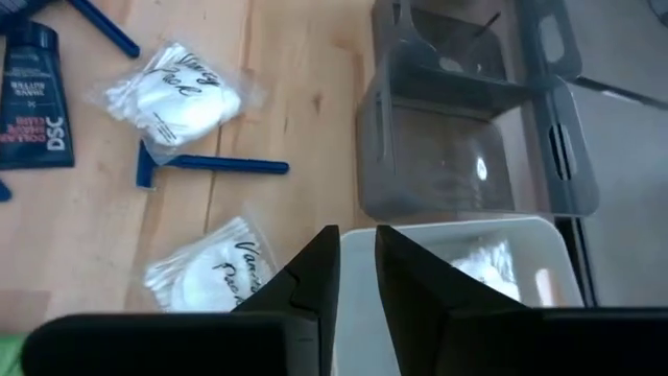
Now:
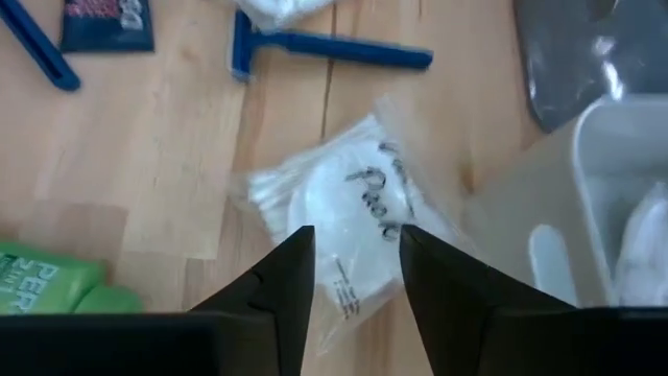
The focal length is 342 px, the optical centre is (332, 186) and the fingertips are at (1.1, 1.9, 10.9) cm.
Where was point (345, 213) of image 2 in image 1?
[212, 292]
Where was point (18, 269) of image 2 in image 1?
out of view
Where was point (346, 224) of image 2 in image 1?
[212, 300]
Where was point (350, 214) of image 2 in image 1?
[215, 293]
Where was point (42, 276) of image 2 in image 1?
out of view
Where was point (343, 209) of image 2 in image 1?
[212, 288]
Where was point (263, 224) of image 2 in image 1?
[154, 301]
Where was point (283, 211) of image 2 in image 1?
[168, 291]
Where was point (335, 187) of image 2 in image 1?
[205, 273]
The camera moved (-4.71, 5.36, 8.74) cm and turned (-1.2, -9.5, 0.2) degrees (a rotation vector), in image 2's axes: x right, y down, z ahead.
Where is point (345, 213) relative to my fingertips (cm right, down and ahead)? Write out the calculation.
Match in image 1: (212, 292)
Lens distortion: small
With the camera's turn undone = (212, 292) rotated by (1.2, 9.5, -0.2) degrees = (274, 280)
Shift in x = 274 - 345 = -71 px
Pixels from centre = 274 - 332 = -58 px
Depth = (focal length * move right - pixels from centre * move ahead) / shift = (342 * (-4.71) - (-58) * 8.74) / (-71) = (-1610.82 - (-506.92)) / (-71) = -1103.9 / (-71) = 15.5 cm
Right of the camera = (x - centre x) * depth / focal length = (345 - 332) * 15.5 / 342 = 0.6 cm
Down from the camera = (y - centre y) * depth / focal length = (213 - 186) * 15.5 / 342 = 1.2 cm
From the fingertips = (right, down, depth) - fingertips = (0.6, 1.2, 15.5) - (1.1, 1.9, 10.9) = (-0.5, -0.7, 4.6) cm
If I closed now, would that point be between the fingertips? no
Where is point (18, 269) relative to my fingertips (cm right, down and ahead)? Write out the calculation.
Match in image 1: out of view, so can't triangulate
Estimated depth ~ 12.5 cm
Right of the camera ~ -11.7 cm
Down from the camera ~ 3.1 cm
From the fingertips = (right, down, depth) - fingertips = (-11.7, 3.1, 12.5) - (1.1, 1.9, 10.9) = (-12.8, 1.2, 1.6) cm
If I closed now, would that point be between the fingertips? no
